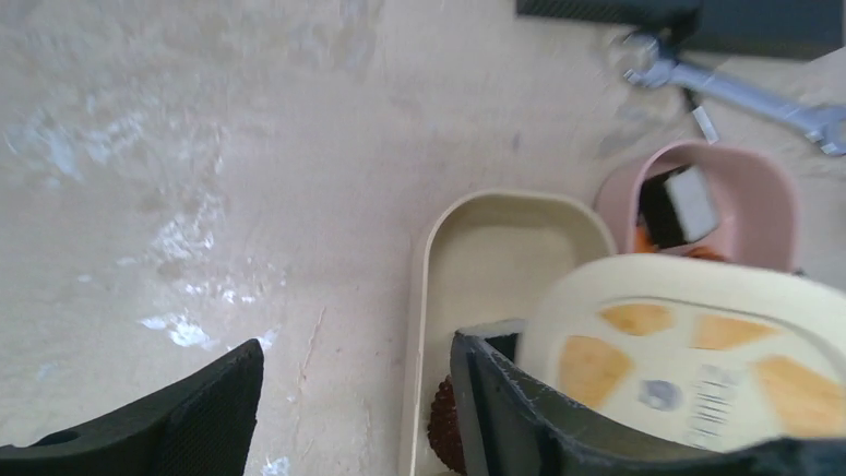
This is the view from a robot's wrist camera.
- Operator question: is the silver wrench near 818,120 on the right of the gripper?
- Yep
